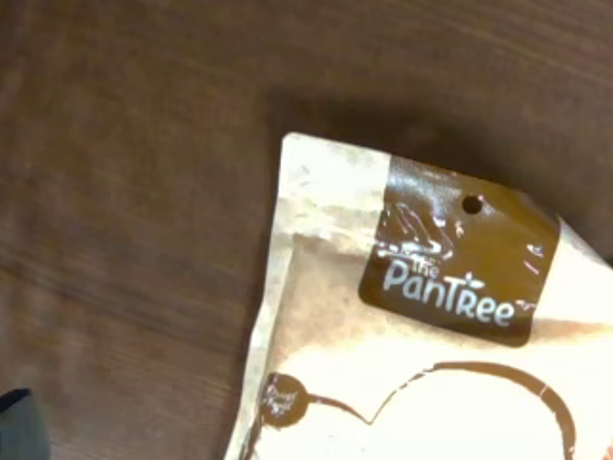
forward reach from the jaw tips to the brown snack bag seen at x=445, y=340 = 5 inches
the brown snack bag seen at x=445, y=340 side relative to gripper (left/right) = right
